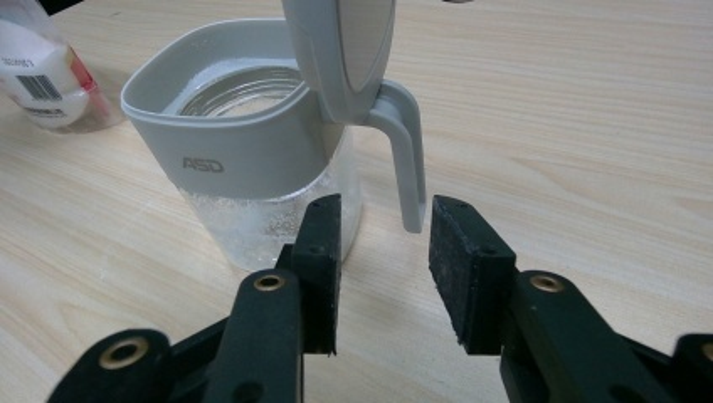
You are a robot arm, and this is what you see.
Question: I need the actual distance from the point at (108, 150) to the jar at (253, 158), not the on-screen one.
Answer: 235 mm

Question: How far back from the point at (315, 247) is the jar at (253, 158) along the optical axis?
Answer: 51 mm

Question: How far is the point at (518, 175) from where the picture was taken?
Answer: 226 mm

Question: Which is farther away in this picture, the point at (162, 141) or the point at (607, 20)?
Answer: the point at (607, 20)

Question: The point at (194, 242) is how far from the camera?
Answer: 219 mm

